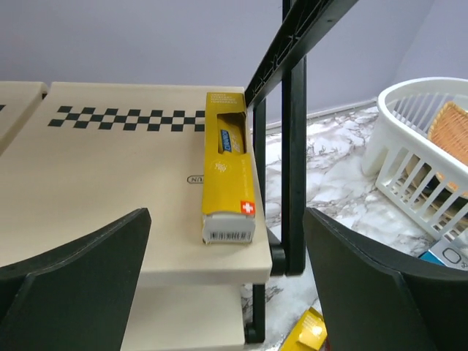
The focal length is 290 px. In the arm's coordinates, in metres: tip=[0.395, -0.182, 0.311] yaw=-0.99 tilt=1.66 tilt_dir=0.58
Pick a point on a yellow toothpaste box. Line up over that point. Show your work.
Yellow toothpaste box: pixel (228, 204)
Where the gripper would land: (220, 269)
Error right in the picture: about 0.004 m
Error up in the picture: about 0.026 m
Picture right, in the arm's axes = (cos(yaw), sin(yaw)) = (cos(-0.99), sin(-0.99)) = (0.549, -0.836)
Picture up, in the arm's axes = (-sin(yaw), cos(yaw)) = (0.836, 0.549)
Move = error right * picture right + error up * picture up = 0.004 * (0.549, -0.836) + 0.026 * (0.836, 0.549) = (0.024, 0.011) m
Target = tip + move = (0.395, -0.182) + (0.024, 0.011) = (0.419, -0.171) m
Length of the move = sqrt(0.024^2 + 0.011^2) = 0.026 m
Lined up before the move (within 0.02 m)? 0.026 >= 0.02, so no
